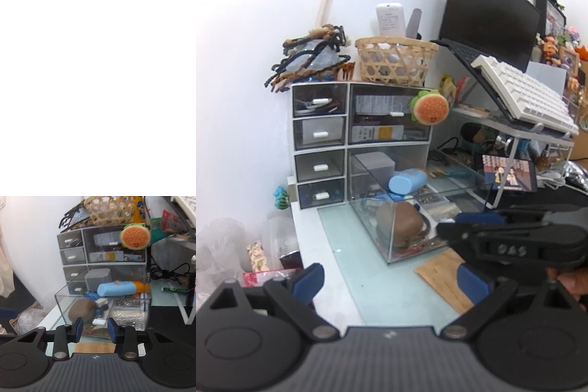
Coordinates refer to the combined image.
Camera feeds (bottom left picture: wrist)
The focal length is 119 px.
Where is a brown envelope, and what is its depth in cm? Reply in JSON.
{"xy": [96, 347], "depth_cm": 18.3}
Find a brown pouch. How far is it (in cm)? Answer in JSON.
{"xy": [81, 308], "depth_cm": 19.7}
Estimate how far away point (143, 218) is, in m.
0.268
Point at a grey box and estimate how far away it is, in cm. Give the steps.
Location: (98, 279)
Endpoints: (85, 281), (111, 277)
Apparent size = √((111 - 85)² + (281 - 277)²) = 26 px
Physical size ≈ 6.0 cm
Distance = focal length · physical size / apparent size = 119 · 6.0 / 26 = 27.5 cm
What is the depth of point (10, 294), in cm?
57.1
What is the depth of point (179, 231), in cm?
21.8
